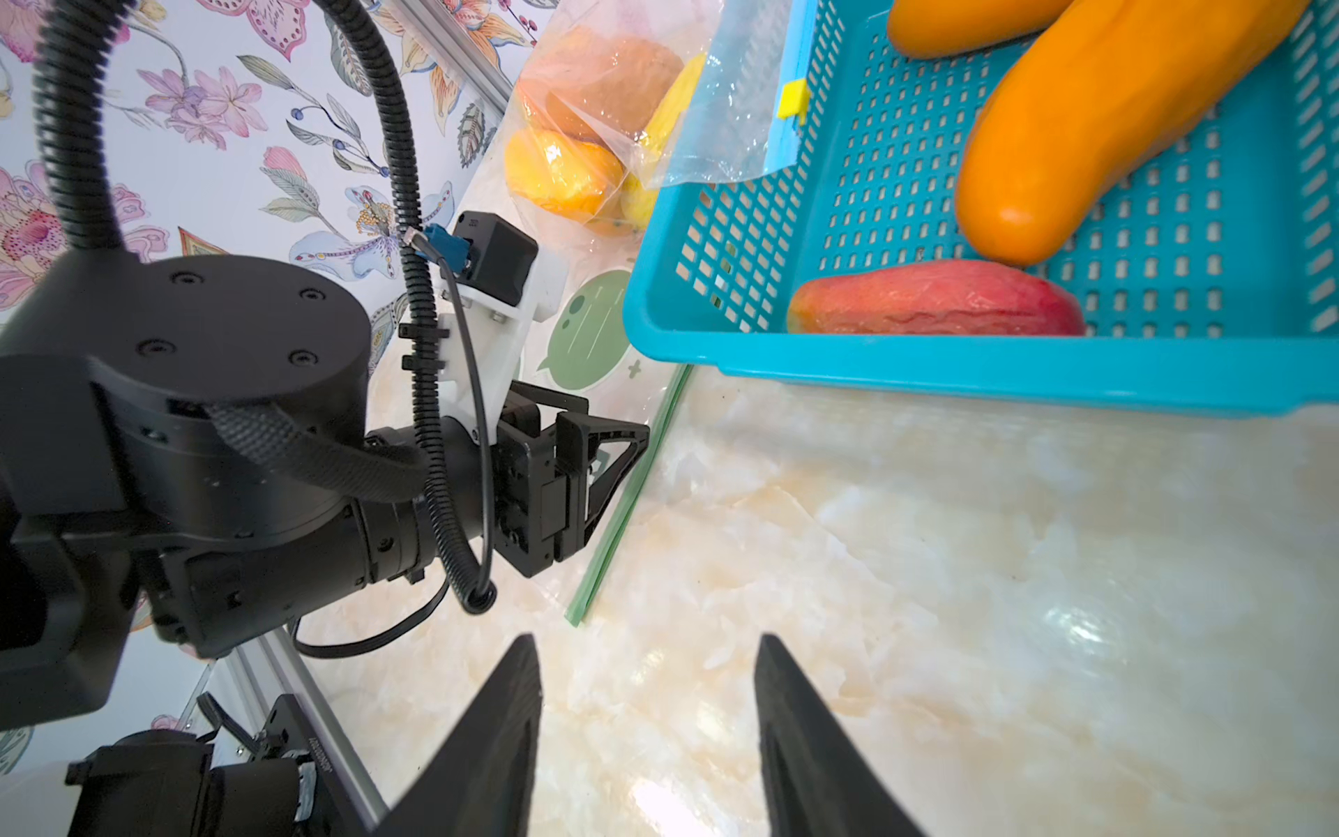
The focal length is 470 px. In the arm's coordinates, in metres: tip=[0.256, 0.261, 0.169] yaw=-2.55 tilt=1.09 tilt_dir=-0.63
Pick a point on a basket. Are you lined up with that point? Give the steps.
Basket: at (1197, 263)
Going straight down, the gripper lands at: (851, 683)
Offset right in the image ≈ 0.169 m
Offset up in the image ≈ 0.143 m
Image right, in the arm's axes = (cos(yaw), sin(yaw)) = (cos(-2.55), sin(-2.55)) = (-0.830, -0.558)
Image up, in the arm's axes = (-sin(yaw), cos(yaw)) = (0.558, -0.830)
Move = offset right · image right + offset up · image up = 0.169 · (-0.830, -0.558) + 0.143 · (0.558, -0.830) = (-0.060, -0.213) m
Goal = tip + move = (0.256, 0.261) + (-0.060, -0.213) = (0.196, 0.048) m
Length of the move = √((-0.060)² + (-0.213)²) = 0.221 m
Lined up (within 0.02 m)? 0.221 ≥ 0.02, so no
